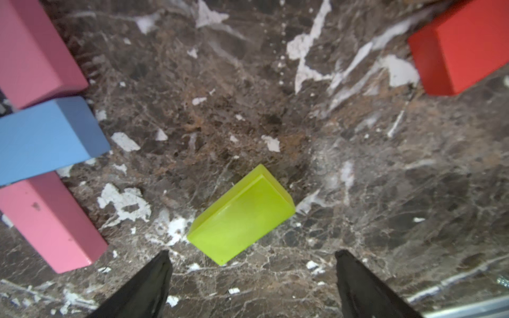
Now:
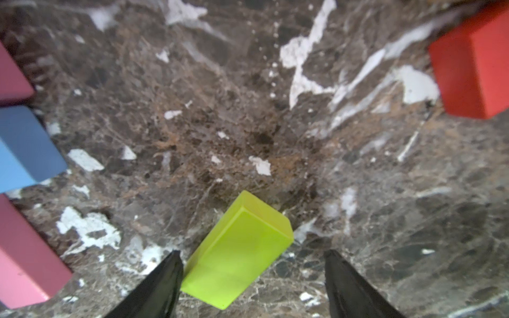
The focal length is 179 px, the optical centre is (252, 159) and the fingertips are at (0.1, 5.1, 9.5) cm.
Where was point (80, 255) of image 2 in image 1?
[115, 228]
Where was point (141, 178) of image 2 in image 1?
[170, 156]
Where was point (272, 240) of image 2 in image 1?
[277, 205]
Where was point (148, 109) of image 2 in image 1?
[179, 97]
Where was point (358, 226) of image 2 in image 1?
[356, 197]
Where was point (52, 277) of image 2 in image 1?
[92, 247]
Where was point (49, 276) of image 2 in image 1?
[90, 246]
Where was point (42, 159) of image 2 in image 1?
[93, 139]
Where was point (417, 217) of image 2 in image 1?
[407, 188]
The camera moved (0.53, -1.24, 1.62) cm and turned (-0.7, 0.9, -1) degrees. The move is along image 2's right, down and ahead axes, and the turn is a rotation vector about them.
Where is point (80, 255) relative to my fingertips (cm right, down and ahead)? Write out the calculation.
Match in image 1: (115, 228)
Lens distortion: small
With the camera's turn undone = (115, 228) rotated by (0.7, -0.9, 1) degrees = (110, 224)
Parallax in y = 224 − 255 = -31 px
Pixels from centre = 224 − 159 = 65 px
Depth = (focal length × move down − pixels from centre × move ahead) ÷ parallax = (179 × (-1.24) − 65 × 1.62) ÷ (-31) = (-221.96 − 105.3) ÷ (-31) = -327.26 ÷ (-31) = 10.6 cm
Right of the camera ≈ -10.3 cm
Down from the camera ≈ 5.4 cm
Offset = (right, down, depth) − fingertips = (-10.3, 5.4, 10.6) − (0.1, 5.1, 9.5) = (-10.4, 0.3, 1.1) cm
Between the fingers? no
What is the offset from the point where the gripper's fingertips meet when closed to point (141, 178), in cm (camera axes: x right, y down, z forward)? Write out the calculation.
Match in image 1: (170, 156)
Lens distortion: small
With the camera's turn undone = (170, 156) rotated by (0.7, -0.9, 1) degrees = (167, 152)
Parallax in x = 167 − 141 = 26 px
Pixels from centre = 167 − 252 = -85 px
Depth = (focal length × move right − pixels from centre × move ahead) ÷ parallax = (179 × 0.53 − (-85) × 1.62) ÷ 26 = (94.87 − (-137.7)) ÷ 26 = 232.57 ÷ 26 = 8.9 cm
Right of the camera = (x − centre x) × depth ÷ focal length = (141 − 252) × 8.9 ÷ 179 = -5.5 cm
Down from the camera = (y − centre y) × depth ÷ focal length = (178 − 159) × 8.9 ÷ 179 = 0.9 cm
Offset = (right, down, depth) − fingertips = (-5.5, 0.9, 8.9) − (0.1, 5.1, 9.5) = (-5.6, -4.2, -0.6) cm
Between the fingers? no
